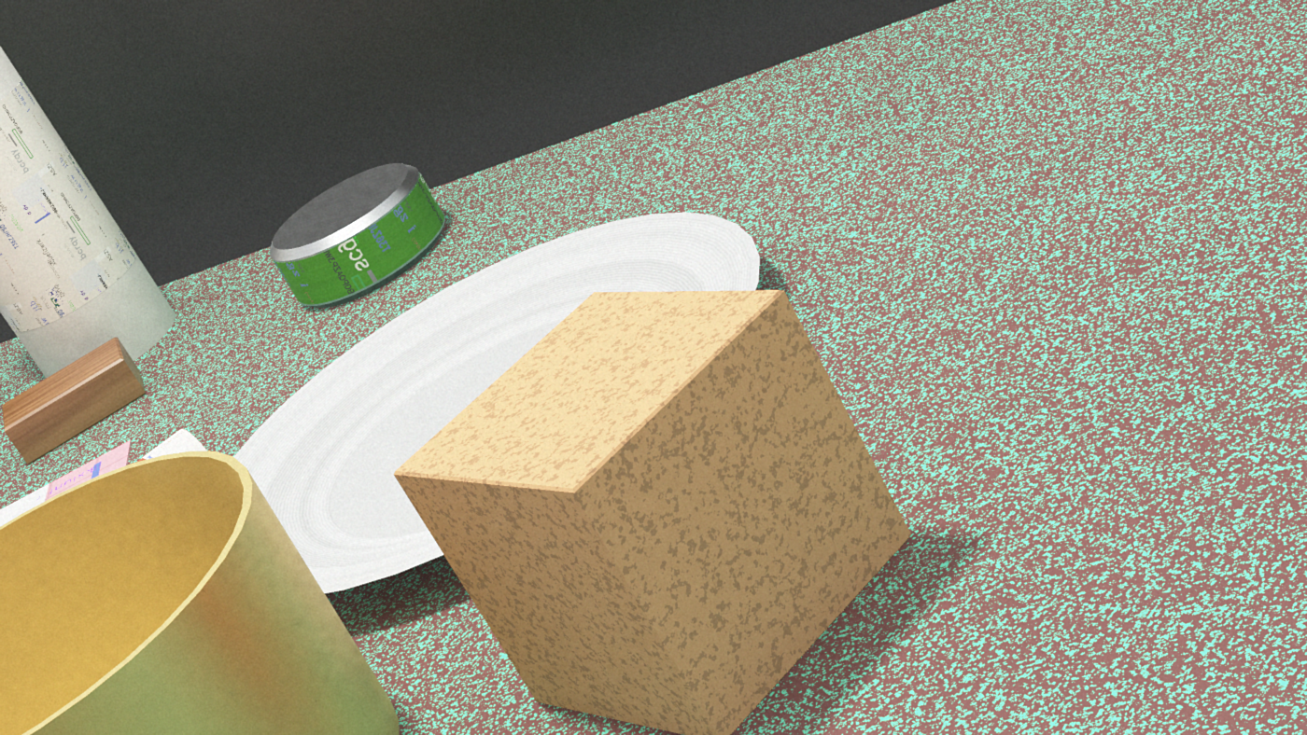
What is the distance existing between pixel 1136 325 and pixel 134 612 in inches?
13.88

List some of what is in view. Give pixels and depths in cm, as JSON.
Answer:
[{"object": "box", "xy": [659, 506], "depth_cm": 61.5}, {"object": "block", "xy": [72, 400], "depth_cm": 112.6}]

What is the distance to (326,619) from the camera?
2.297 feet

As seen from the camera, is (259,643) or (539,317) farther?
(539,317)

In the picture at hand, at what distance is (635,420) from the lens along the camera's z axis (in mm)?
615

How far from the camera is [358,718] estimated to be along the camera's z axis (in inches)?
27.29

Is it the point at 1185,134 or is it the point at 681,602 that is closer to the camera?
the point at 681,602

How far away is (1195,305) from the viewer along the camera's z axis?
0.715 m

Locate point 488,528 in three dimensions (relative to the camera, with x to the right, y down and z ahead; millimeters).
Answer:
(-47, 46, 644)

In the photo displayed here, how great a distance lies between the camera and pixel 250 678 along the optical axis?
2.142 ft

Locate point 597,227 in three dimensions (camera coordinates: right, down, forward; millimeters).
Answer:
(-24, -60, 975)

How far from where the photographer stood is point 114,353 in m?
1.139

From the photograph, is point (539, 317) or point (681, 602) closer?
point (681, 602)

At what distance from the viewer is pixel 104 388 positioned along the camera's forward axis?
3.703 ft

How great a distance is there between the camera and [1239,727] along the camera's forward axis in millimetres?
536

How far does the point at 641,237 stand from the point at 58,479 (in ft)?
1.084

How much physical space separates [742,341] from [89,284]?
0.630 metres

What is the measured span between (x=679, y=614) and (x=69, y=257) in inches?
25.26
